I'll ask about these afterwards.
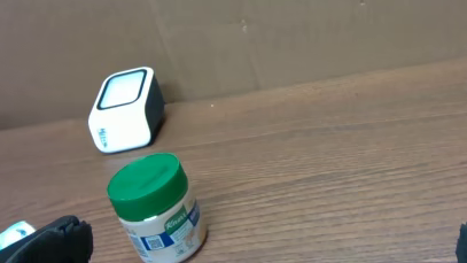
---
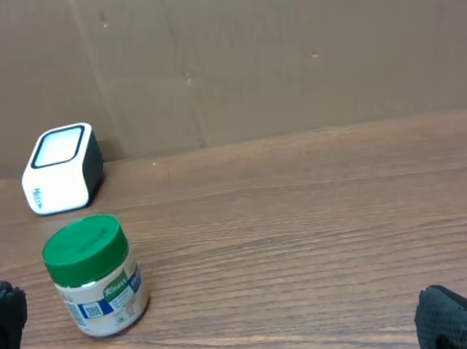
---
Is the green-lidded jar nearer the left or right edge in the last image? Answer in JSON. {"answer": "left"}
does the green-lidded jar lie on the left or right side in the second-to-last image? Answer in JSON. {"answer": "left"}
